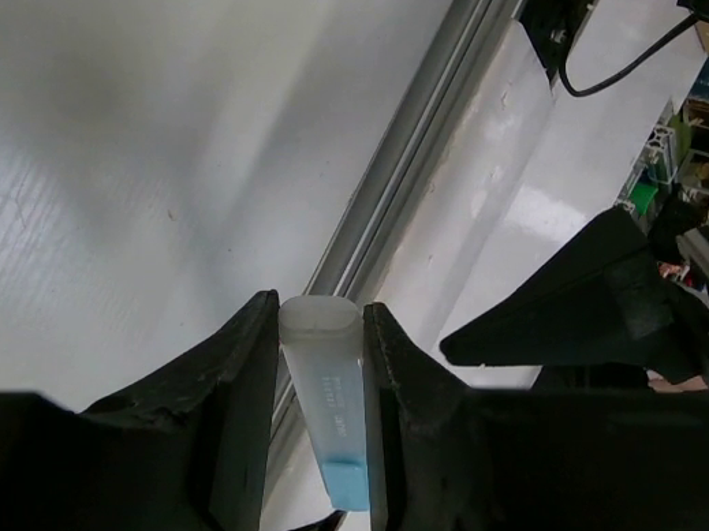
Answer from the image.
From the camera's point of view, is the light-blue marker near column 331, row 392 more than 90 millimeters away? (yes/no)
Yes.
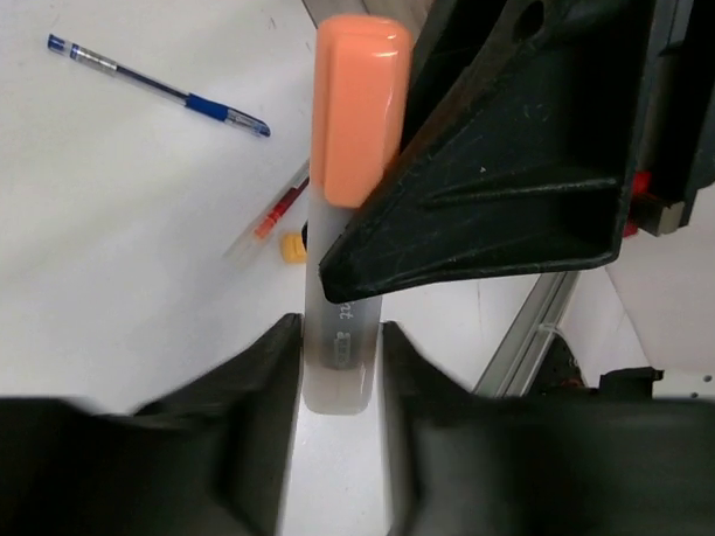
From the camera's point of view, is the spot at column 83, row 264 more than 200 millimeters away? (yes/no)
Yes.
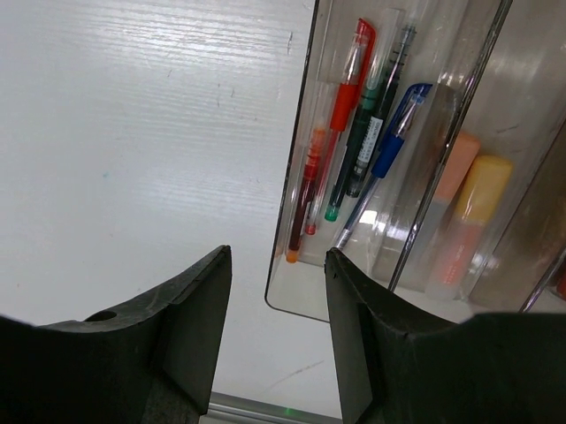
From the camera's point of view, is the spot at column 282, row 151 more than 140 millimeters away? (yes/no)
Yes.
